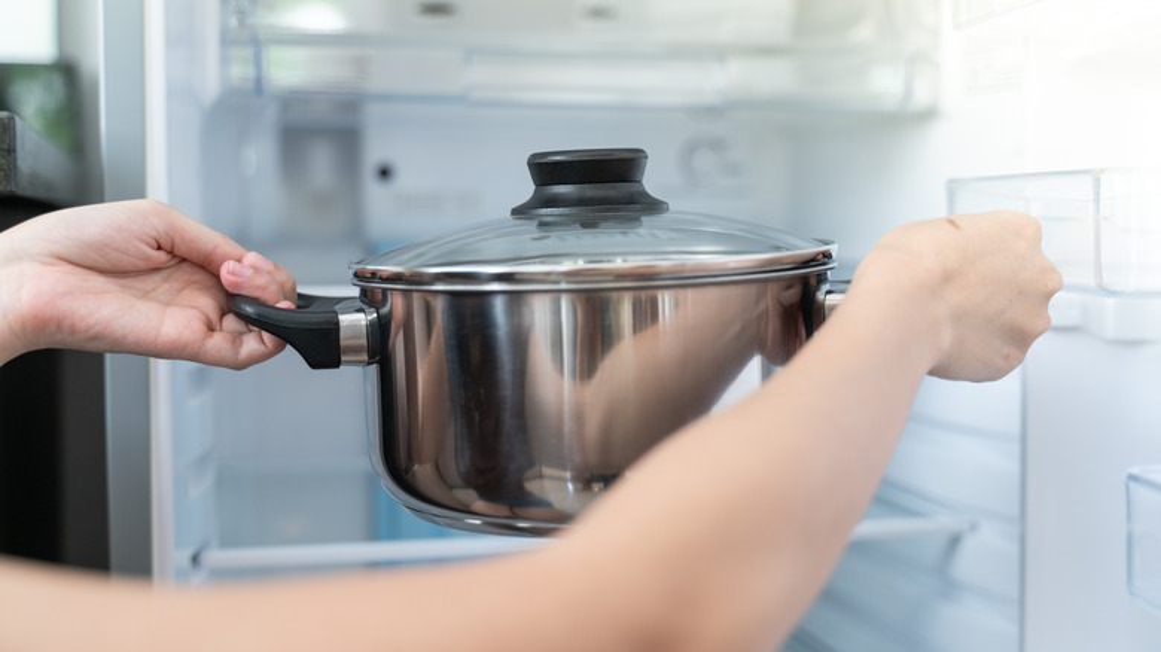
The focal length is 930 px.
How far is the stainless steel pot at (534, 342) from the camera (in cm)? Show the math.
Edges: (426, 521), (811, 239)
Physical size ≈ 23.7 cm
Size in pixels = √((811 - 426)² + (521 - 239)²) = 477 px
Distance from the camera = focal length × physical size / size in pixels = 930 × 23.7 / 477 = 46.2 cm
